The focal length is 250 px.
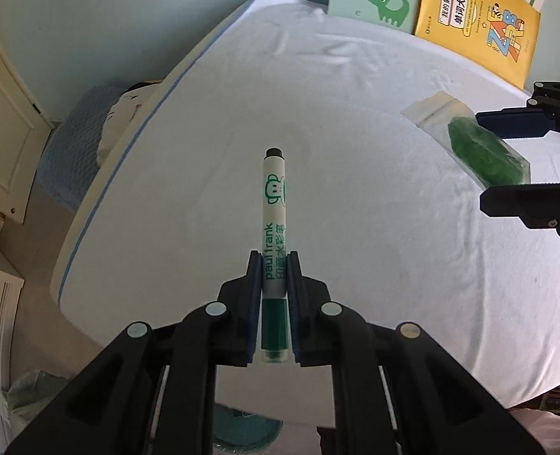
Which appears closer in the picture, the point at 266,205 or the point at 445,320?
the point at 266,205

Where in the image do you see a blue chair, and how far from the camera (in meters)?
(67, 143), 0.638 meters

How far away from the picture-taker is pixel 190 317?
7.7 centimetres

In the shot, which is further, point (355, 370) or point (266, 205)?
point (266, 205)

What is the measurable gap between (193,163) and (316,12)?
0.412 m

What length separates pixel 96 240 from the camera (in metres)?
0.225

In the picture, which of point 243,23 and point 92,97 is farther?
point 92,97

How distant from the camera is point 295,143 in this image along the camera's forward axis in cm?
26.2

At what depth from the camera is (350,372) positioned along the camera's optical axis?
0.057 m

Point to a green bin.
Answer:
(240, 427)

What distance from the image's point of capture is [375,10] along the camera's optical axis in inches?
13.36

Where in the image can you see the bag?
(478,151)

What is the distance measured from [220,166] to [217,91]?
12.0 cm

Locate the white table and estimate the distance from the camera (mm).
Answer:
(313,130), 267 mm

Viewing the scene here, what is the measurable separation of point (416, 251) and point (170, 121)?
31.2 centimetres

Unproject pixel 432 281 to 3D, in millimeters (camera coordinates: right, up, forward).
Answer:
(147, -55, 212)

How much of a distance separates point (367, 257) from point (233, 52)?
1.135ft

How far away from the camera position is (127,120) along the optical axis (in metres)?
0.501

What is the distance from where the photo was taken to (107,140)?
1.718 feet

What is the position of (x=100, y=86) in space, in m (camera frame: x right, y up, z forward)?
(-0.736, 0.555, 0.729)

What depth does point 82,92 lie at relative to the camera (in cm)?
90.2
